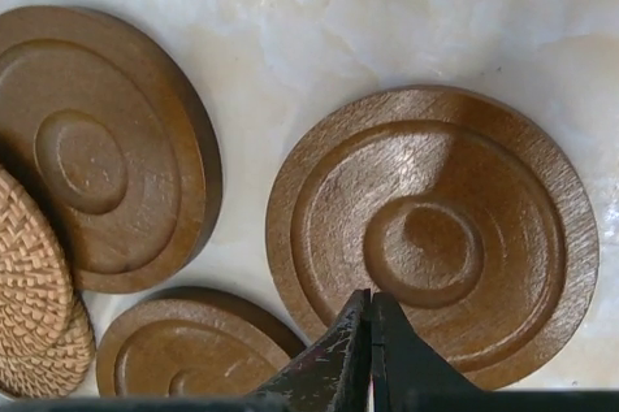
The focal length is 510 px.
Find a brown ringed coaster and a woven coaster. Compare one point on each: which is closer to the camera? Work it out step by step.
Brown ringed coaster: at (431, 196), depth ~ 16.2 cm
Woven coaster: at (20, 280), depth ~ 20.9 cm
Depths: 16.2 < 20.9
Closer to the camera: brown ringed coaster
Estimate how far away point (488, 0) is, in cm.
14.6
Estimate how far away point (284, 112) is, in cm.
17.3
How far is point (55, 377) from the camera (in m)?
0.240
